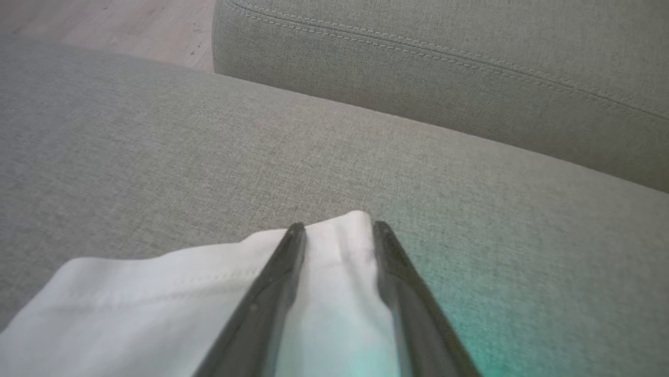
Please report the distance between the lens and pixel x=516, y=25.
About 20.4 centimeters
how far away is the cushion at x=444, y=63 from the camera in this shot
About 21.9 centimeters
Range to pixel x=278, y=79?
About 26.7 centimeters
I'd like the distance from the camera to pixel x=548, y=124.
About 22.3 centimeters
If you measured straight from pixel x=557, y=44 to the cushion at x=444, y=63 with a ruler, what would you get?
About 9.0 centimeters
